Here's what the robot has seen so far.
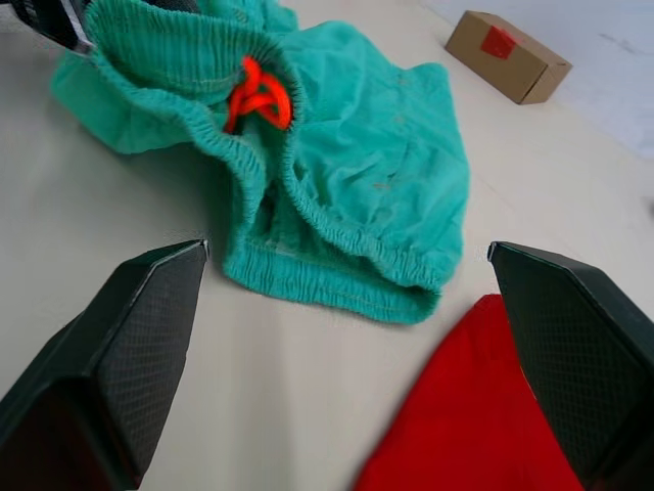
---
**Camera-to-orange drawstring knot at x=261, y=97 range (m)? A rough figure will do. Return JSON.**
{"result_m": 0.16}

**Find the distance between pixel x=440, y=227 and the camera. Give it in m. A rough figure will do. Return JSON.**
{"result_m": 0.24}

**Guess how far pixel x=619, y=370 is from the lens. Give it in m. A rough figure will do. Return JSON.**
{"result_m": 0.06}

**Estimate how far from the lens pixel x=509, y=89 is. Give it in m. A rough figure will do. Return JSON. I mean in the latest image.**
{"result_m": 0.55}

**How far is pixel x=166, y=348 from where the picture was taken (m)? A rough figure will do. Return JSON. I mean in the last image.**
{"result_m": 0.07}

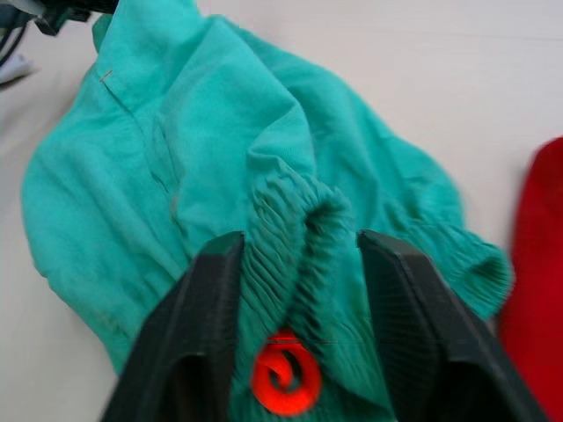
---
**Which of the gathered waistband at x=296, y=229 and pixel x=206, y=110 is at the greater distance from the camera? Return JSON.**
{"result": "pixel x=206, y=110"}

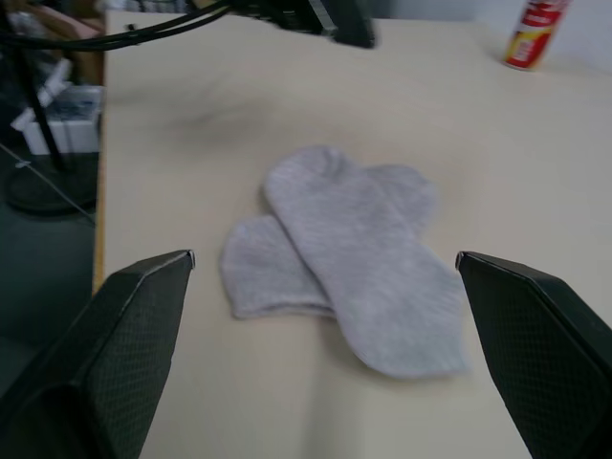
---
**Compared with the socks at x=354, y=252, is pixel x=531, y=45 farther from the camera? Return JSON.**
{"result": true}

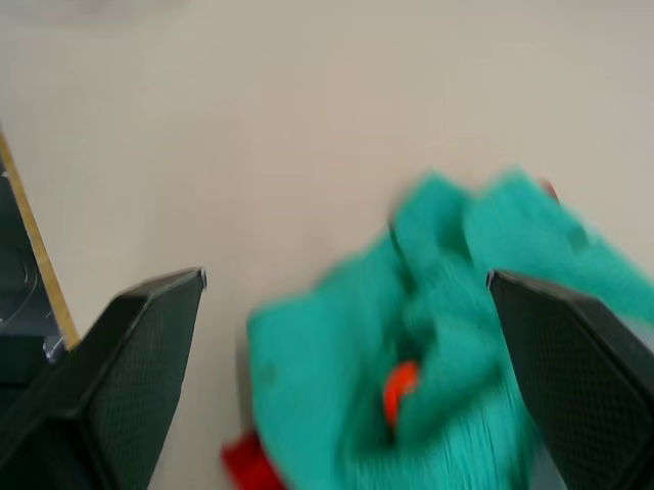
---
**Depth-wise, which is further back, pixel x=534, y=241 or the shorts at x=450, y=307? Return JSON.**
{"result": "pixel x=534, y=241"}

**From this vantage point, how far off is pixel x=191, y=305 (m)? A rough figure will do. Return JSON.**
{"result_m": 0.10}

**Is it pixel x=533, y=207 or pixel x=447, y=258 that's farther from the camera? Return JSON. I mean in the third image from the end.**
{"result": "pixel x=533, y=207"}

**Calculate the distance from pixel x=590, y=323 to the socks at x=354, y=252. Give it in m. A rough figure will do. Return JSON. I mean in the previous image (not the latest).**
{"result_m": 0.17}

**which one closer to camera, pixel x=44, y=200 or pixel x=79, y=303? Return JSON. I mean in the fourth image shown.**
{"result": "pixel x=79, y=303"}

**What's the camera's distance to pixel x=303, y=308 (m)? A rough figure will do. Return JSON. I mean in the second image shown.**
{"result_m": 0.09}

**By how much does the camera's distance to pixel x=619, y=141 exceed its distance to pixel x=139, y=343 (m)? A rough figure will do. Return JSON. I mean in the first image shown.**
{"result_m": 0.53}

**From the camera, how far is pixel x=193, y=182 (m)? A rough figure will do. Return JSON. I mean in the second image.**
{"result_m": 0.13}

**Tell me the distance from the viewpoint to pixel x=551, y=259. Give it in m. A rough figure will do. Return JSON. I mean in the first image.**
{"result_m": 0.08}

